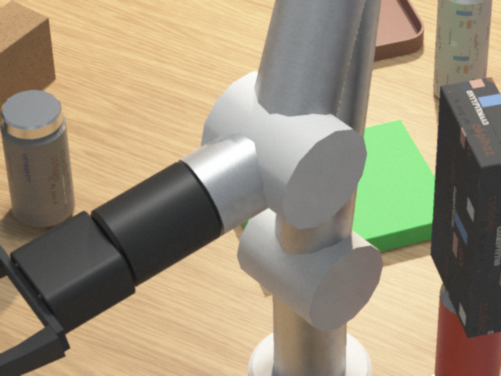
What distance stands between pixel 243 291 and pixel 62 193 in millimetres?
196

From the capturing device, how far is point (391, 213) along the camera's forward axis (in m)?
1.78

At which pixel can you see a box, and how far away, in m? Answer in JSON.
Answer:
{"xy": [469, 203], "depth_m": 1.390}

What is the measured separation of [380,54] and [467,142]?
0.62 m

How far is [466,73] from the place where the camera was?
6.219ft

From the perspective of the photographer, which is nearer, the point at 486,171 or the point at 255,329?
the point at 486,171

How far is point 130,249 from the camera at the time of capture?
1.29 meters

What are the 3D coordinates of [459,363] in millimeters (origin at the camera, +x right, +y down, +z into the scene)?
(166, 140, 1522)

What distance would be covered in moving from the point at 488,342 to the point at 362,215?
11.91 inches

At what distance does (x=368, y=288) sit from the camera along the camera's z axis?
154.0 centimetres

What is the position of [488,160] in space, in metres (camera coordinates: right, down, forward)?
(0.167, -0.020, 1.349)

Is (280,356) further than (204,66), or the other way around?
(204,66)

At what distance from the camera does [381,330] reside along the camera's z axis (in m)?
1.70

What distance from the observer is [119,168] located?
187.0cm

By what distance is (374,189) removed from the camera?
1.81 meters

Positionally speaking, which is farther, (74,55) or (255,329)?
(74,55)

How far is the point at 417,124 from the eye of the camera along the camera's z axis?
1907mm
